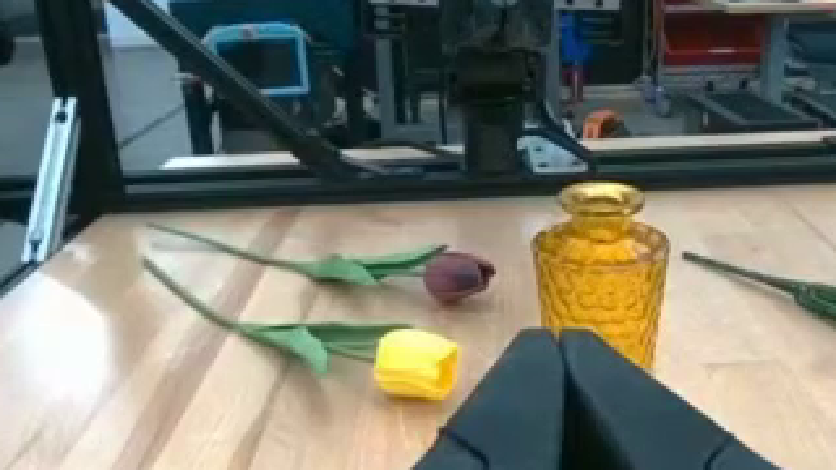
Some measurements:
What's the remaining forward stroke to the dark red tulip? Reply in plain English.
About 39.7 centimetres.
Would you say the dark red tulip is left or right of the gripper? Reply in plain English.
The answer is left.
